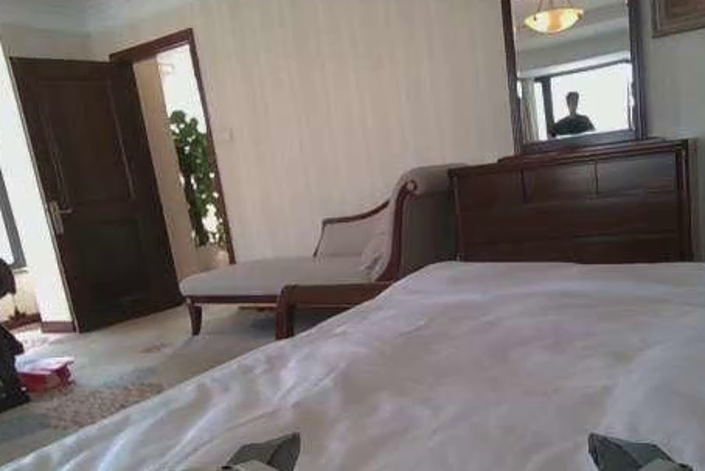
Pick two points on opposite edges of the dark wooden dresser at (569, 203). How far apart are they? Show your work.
Actual span ≈ 112.5 cm
Edges: (456, 207), (690, 200)
Apparent span = √((690 − 456)² + (207 − 200)²) = 234 px
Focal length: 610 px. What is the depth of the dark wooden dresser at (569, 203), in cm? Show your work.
Depth = focal length × actual span / apparent span = 610 × 112.5 / 234 = 293.3 cm
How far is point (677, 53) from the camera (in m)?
2.957
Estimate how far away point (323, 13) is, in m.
3.835
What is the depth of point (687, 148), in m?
2.622
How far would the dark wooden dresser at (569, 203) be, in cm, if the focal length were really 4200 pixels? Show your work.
Depth = focal length × actual span / apparent span = 4200 × 112.5 / 234 = 2019.2 cm
